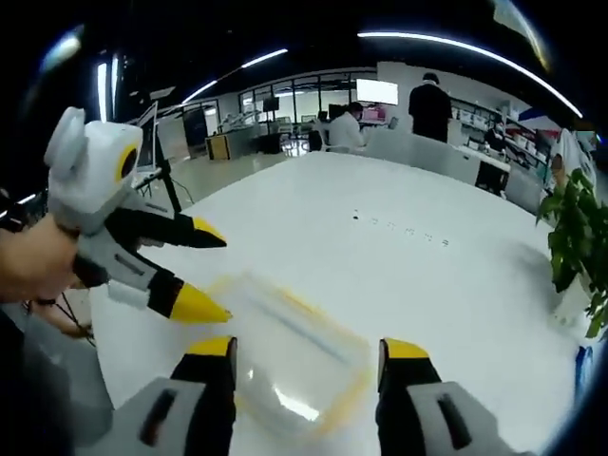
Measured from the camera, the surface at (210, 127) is 4.788 meters away.
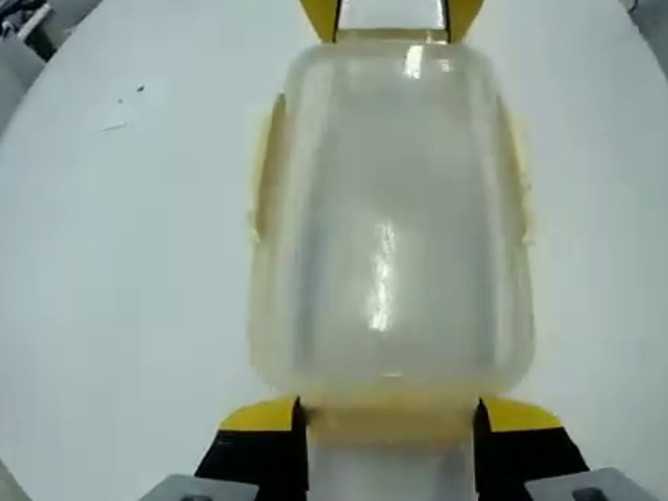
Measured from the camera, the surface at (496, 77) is 0.235 meters away.
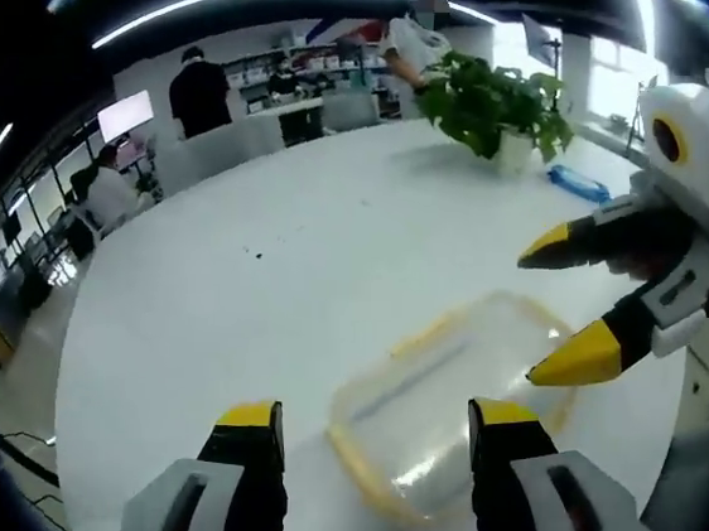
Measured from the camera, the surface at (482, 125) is 0.482 meters away.
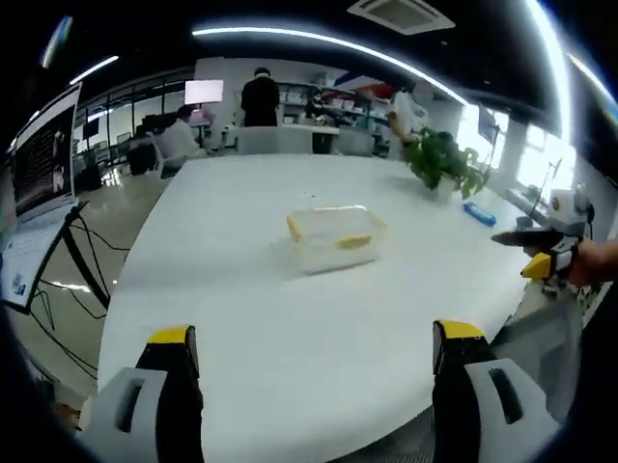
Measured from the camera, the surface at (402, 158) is 1.544 meters away.
